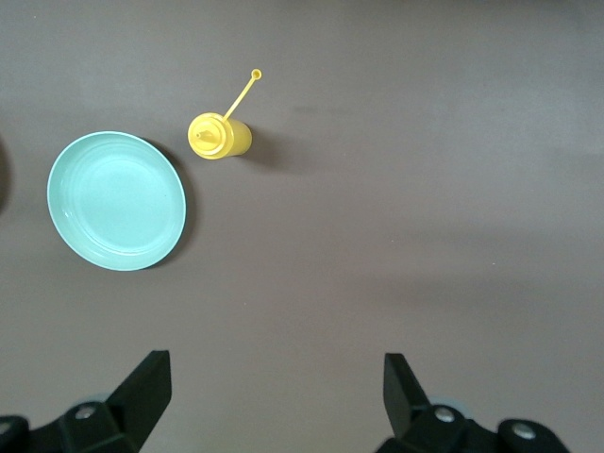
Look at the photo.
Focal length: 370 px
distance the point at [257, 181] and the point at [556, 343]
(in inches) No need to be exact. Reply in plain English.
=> approx 20 in
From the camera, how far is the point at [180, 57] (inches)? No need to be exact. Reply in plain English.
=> Depth: 19 in.
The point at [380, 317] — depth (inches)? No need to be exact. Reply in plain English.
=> That's 22 in.
